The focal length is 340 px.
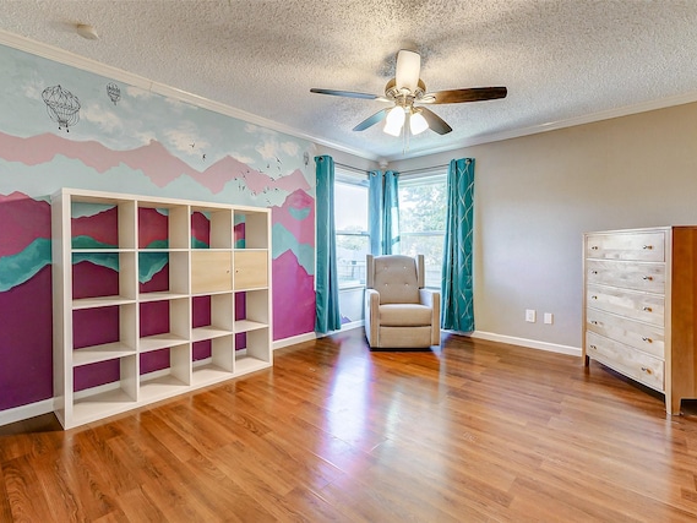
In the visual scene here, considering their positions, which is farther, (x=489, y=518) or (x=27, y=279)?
(x=27, y=279)

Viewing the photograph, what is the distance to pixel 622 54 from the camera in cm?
223

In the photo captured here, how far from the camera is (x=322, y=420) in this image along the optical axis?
217 cm

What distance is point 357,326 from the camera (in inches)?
184

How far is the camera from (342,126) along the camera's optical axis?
3.66 meters

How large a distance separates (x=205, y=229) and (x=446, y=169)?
297 centimetres

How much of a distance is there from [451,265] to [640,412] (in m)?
2.24

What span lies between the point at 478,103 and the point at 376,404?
268 centimetres

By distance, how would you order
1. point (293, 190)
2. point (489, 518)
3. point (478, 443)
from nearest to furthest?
point (489, 518) < point (478, 443) < point (293, 190)

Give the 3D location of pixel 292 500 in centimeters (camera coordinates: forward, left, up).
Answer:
(149, 24, -104)

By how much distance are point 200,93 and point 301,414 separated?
8.78 feet

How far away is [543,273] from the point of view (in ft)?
11.9

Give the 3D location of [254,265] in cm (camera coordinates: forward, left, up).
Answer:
(308, 84, -3)

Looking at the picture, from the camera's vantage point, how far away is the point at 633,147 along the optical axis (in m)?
3.08

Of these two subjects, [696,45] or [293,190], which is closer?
[696,45]

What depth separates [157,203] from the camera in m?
2.51

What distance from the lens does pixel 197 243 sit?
10.1ft

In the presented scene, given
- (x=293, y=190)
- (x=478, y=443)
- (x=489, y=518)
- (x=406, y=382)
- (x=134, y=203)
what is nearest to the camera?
(x=489, y=518)

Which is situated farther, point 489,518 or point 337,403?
point 337,403

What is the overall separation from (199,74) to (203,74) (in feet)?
0.12

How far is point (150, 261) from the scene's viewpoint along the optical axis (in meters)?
2.78

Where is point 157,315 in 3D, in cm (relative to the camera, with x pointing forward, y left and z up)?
(283, 157, -44)

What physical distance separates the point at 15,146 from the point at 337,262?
10.0 ft
